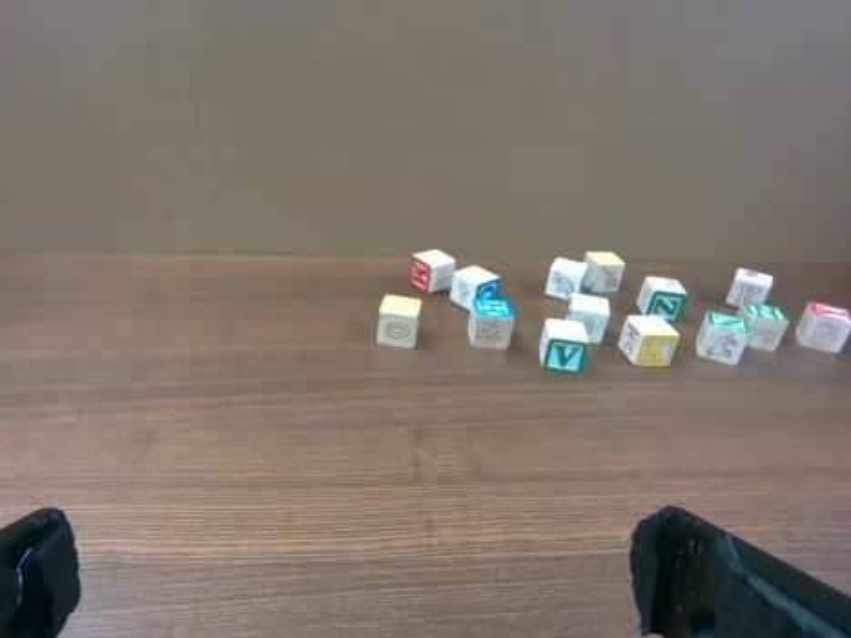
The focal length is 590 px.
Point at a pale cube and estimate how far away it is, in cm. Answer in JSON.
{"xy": [398, 307], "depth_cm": 47.2}
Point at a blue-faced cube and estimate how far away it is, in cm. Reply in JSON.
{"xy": [492, 318], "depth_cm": 46.7}
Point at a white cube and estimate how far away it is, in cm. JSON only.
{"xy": [824, 329], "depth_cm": 49.7}
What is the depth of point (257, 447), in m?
0.364
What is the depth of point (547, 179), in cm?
61.0
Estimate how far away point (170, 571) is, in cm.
28.5
